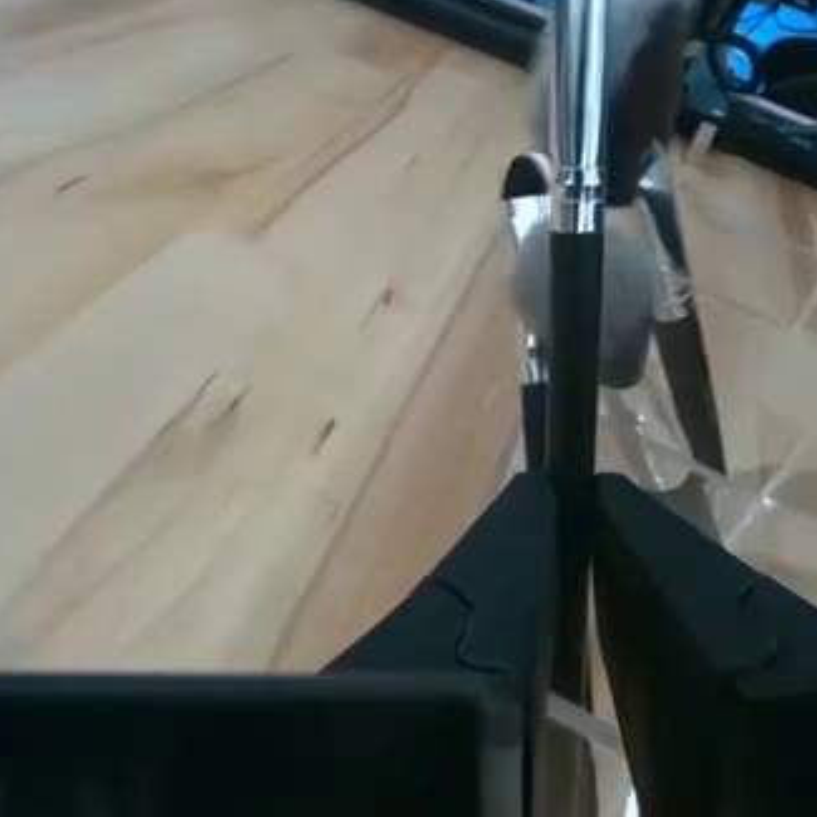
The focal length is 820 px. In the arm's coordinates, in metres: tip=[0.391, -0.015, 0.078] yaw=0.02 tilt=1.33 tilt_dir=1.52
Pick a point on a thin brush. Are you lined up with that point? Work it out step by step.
Thin brush: at (569, 240)
Where the gripper would land if it went straight down: (575, 514)
Offset right in the picture ≈ -0.011 m
Offset up in the picture ≈ 0.012 m
Picture right, in the arm's axes = (cos(yaw), sin(yaw)) = (cos(0.02), sin(0.02)) = (1.000, 0.020)
Picture up, in the arm's axes = (-sin(yaw), cos(yaw)) = (-0.020, 1.000)
Move = offset right · picture right + offset up · picture up = -0.011 · (1.000, 0.020) + 0.012 · (-0.020, 1.000) = (-0.011, 0.012) m
Target = tip + move = (0.391, -0.015) + (-0.011, 0.012) = (0.380, -0.003) m
Distance to move = √((-0.011)² + 0.012²) = 0.016 m
Lined up (within 0.02 m)? 0.016 < 0.02, so yes
